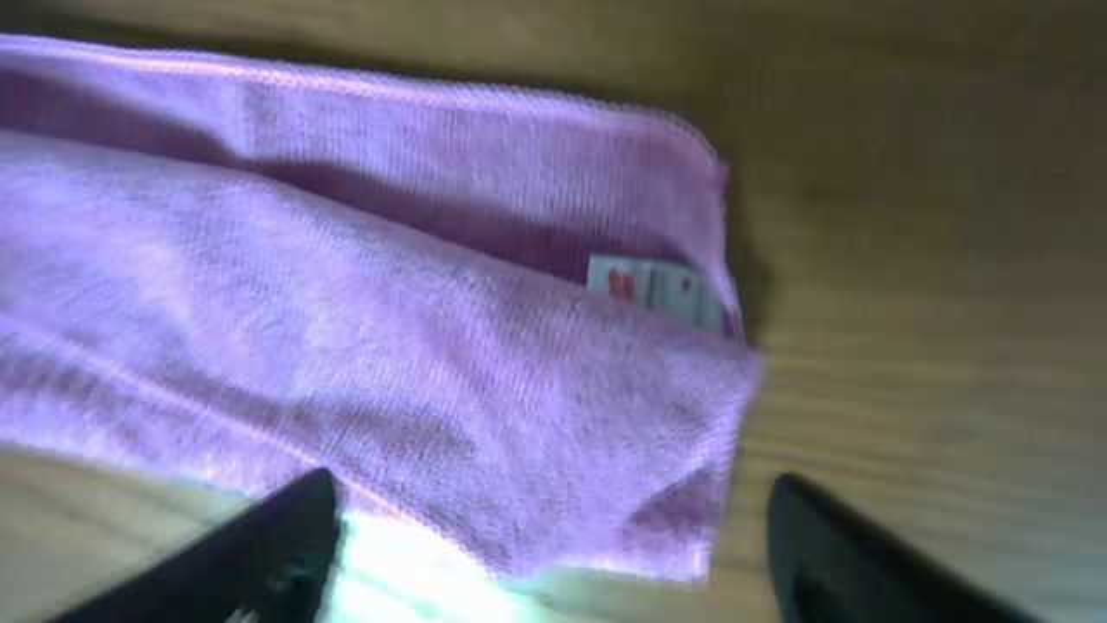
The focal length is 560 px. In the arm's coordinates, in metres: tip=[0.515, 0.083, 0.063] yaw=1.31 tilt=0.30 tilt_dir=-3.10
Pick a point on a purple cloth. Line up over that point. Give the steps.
Purple cloth: at (301, 236)
Where the gripper would land: (566, 419)
Offset right in the picture ≈ -0.069 m
Offset up in the picture ≈ 0.045 m
Picture right, in the arm's axes = (cos(yaw), sin(yaw)) = (cos(1.31), sin(1.31)) = (0.258, 0.966)
Picture up, in the arm's axes = (-sin(yaw), cos(yaw)) = (-0.966, 0.258)
Move = offset right × picture right + offset up × picture up = -0.069 × (0.258, 0.966) + 0.045 × (-0.966, 0.258) = (-0.061, -0.055) m
New position = tip + move = (0.515, 0.083) + (-0.061, -0.055) = (0.454, 0.028) m
Distance to move = √((-0.061)² + (-0.055)²) = 0.082 m
Lined up before moving (within 0.02 m)? 0.082 ≥ 0.02, so no
